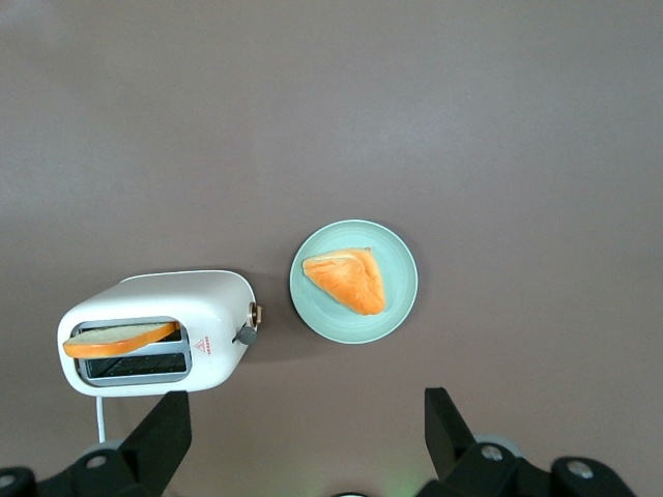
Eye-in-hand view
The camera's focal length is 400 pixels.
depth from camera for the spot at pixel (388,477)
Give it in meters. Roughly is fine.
0.71 meters.
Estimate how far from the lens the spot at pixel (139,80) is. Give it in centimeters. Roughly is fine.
60 centimeters.
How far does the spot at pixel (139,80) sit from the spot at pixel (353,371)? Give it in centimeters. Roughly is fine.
57 centimeters.
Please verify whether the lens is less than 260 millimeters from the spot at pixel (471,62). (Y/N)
N.
